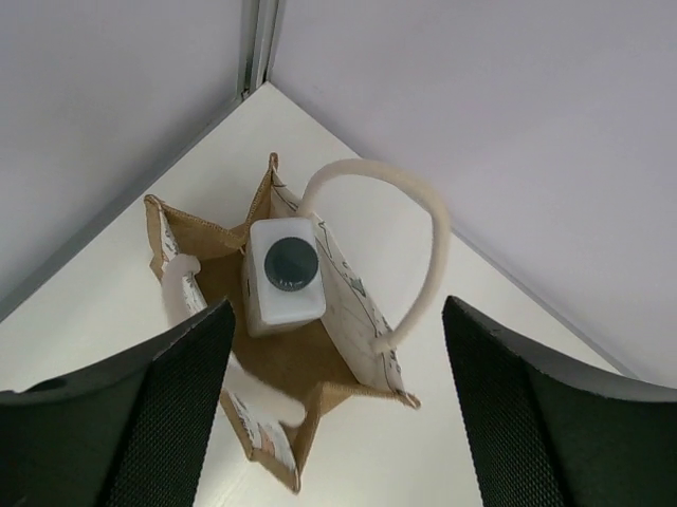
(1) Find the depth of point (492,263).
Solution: 55.3 centimeters.
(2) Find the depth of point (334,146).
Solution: 52.8 centimeters.
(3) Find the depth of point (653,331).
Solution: 48.0 centimeters.
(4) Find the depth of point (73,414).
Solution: 6.2 centimeters.
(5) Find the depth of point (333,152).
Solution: 52.5 centimeters.
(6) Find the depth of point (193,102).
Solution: 45.4 centimeters.
